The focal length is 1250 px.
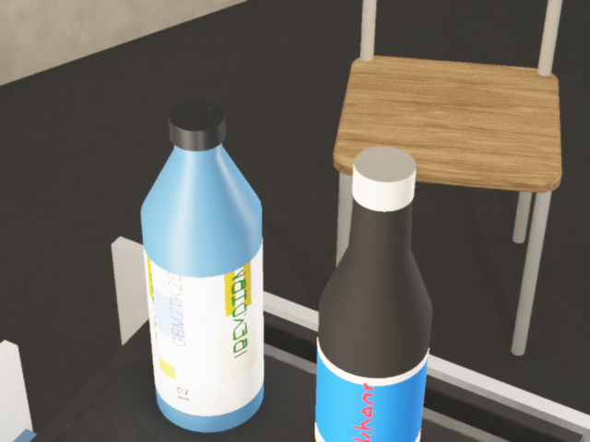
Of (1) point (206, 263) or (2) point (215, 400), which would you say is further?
(2) point (215, 400)

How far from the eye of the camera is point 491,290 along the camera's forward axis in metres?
2.815

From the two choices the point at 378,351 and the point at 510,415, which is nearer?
the point at 378,351

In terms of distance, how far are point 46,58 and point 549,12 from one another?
1.547 meters

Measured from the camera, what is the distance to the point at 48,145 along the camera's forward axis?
3.249 meters

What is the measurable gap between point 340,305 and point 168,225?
0.364ft

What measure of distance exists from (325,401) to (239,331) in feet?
0.254

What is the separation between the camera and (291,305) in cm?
158.4

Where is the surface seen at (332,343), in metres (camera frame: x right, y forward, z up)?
(0.019, 0.652, -0.064)

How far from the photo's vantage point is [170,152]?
322.7 centimetres

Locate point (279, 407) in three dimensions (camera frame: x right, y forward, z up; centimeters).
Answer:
(-1.0, 79.2, -11.8)

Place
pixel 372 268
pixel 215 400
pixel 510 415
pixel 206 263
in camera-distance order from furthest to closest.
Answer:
pixel 510 415 > pixel 215 400 > pixel 206 263 > pixel 372 268

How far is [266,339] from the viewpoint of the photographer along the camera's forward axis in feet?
2.897

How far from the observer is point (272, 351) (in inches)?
34.66

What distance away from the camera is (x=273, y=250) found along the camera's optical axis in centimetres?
292.1

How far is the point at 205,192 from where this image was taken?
0.678m

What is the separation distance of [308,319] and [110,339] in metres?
1.198

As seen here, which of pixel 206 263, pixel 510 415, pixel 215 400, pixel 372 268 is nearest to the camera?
pixel 372 268

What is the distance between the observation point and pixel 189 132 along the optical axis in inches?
25.97

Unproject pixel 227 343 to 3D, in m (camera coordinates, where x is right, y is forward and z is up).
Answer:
(-0.040, 0.732, -0.071)

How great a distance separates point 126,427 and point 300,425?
10.8 centimetres

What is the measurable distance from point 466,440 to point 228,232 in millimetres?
210
